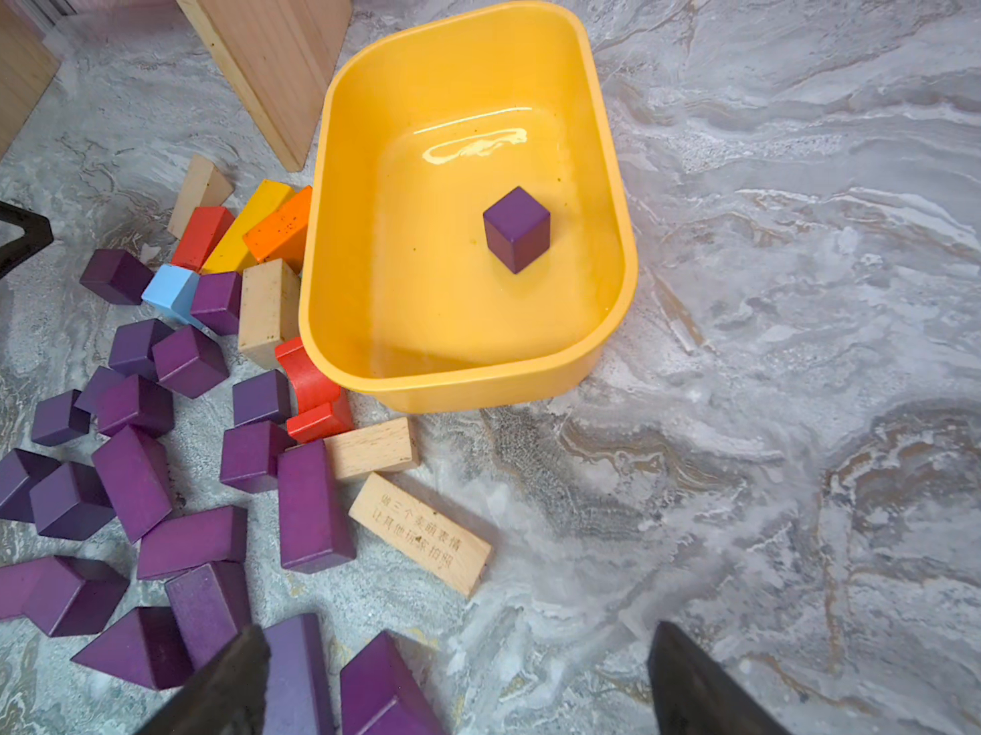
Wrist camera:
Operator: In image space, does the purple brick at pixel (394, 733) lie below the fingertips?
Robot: Yes.
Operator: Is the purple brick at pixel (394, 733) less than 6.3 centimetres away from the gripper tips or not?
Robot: No.
